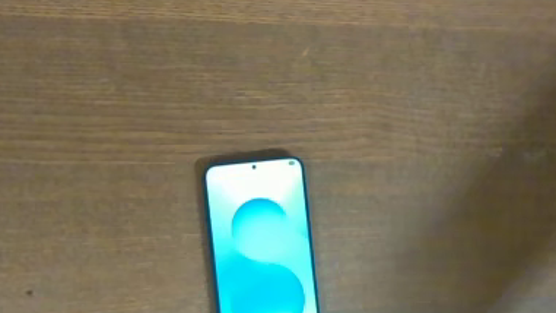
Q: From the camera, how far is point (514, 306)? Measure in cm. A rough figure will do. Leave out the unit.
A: 41
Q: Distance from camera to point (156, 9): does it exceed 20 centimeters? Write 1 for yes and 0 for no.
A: 1
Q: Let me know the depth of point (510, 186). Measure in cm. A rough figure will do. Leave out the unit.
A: 42
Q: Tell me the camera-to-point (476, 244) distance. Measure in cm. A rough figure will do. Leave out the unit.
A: 41
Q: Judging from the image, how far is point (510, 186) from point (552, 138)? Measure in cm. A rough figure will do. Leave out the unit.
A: 6
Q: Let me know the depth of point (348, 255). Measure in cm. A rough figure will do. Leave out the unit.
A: 37
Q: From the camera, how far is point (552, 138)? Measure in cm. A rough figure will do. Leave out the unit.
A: 44
